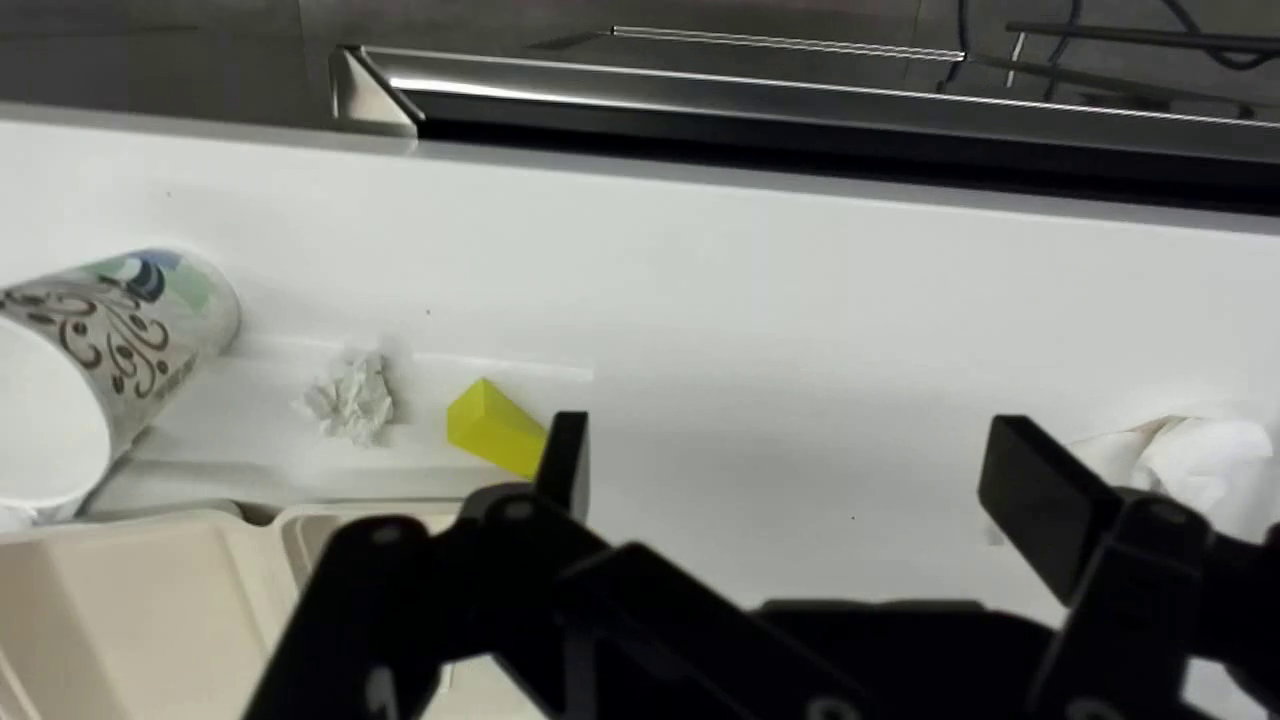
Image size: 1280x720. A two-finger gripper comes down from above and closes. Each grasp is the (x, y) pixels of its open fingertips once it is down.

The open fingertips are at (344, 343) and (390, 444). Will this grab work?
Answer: Yes

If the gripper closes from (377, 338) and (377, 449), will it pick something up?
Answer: Yes

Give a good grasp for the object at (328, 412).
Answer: [[328, 448], [386, 325]]

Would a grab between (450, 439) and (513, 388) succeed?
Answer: Yes

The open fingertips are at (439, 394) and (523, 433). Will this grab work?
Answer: No

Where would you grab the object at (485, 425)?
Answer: [[462, 470], [540, 382]]

